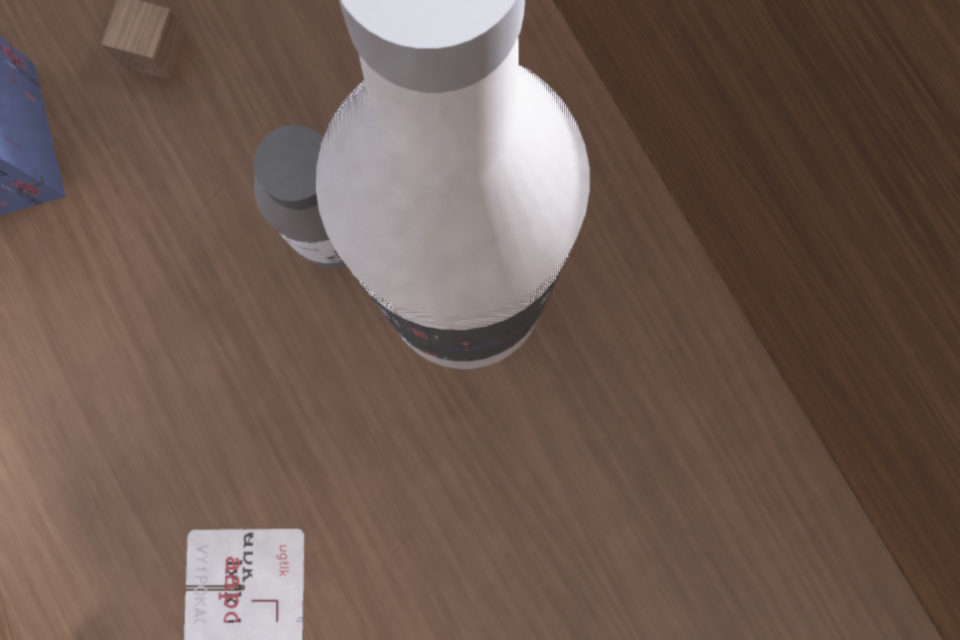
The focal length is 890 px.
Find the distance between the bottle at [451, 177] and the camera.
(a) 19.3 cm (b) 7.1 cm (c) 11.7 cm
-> a
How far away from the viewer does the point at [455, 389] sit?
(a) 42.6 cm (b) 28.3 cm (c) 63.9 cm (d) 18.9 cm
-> a
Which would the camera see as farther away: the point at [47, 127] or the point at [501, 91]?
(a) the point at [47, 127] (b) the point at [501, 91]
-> a
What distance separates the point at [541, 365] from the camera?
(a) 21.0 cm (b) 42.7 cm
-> b
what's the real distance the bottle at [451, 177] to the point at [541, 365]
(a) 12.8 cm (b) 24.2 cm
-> b
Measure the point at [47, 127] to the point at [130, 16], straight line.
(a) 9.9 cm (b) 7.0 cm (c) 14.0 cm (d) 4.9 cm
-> b
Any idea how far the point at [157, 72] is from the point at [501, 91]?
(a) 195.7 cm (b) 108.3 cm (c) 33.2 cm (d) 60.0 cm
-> c
